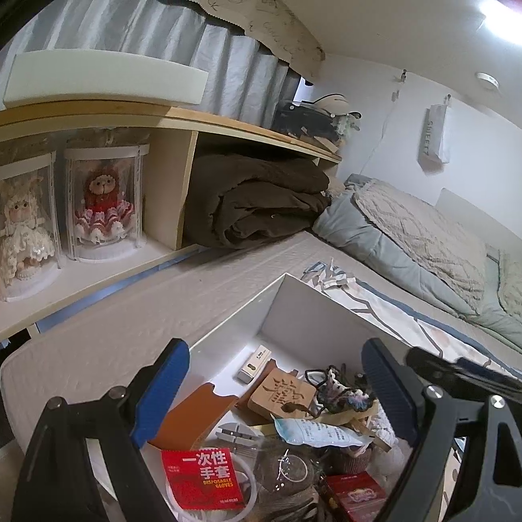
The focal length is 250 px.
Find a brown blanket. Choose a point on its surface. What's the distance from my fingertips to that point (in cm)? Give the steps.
Where the fingertips would meet: pixel (272, 340), depth ≈ 13.1 cm
Brown blanket: pixel (243, 202), depth ≈ 46.7 cm
Ahead = object depth - fingertip depth = 46.7 - 13.1 = 33.6 cm
Right of the fingertips ≈ -5.8 cm
Down from the fingertips ≈ -17.9 cm
Total distance = √(ahead² + right² + down²) = √(33.6² + (-5.8)² + (-17.9)²) = 38.5 cm
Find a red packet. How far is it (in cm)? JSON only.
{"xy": [203, 481], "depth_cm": 14.6}
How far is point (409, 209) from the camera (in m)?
0.86
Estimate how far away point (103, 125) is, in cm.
22.3
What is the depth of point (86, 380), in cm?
22.4
